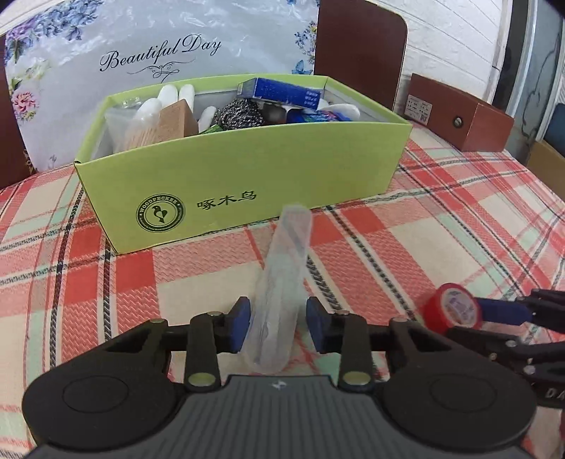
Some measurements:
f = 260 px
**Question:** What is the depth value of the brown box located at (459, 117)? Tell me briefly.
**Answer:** Roughly 37.6 cm.

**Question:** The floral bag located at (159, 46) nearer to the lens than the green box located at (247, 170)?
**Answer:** No

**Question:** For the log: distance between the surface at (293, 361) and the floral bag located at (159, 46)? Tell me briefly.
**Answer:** Roughly 38.4 cm in a straight line.

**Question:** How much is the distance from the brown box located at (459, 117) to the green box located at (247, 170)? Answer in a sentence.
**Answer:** I get 46.0 cm.

